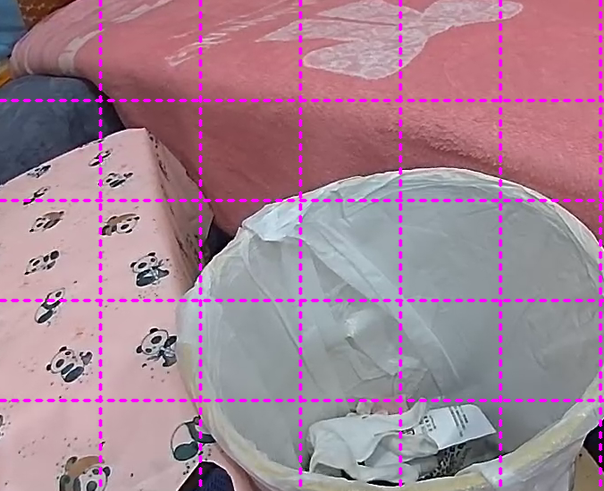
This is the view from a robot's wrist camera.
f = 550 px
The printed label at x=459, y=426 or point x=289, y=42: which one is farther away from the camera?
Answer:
Point x=289, y=42
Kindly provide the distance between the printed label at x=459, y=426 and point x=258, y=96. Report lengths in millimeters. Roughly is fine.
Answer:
348 millimeters
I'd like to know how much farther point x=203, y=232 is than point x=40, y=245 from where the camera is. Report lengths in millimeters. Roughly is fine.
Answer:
253 millimeters
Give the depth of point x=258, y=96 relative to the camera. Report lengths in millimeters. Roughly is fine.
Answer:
516 millimeters
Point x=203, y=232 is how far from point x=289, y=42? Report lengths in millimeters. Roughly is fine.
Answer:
261 millimeters
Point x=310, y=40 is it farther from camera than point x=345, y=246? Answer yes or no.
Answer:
Yes
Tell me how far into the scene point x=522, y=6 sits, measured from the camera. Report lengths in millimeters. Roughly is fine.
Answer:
567 millimeters
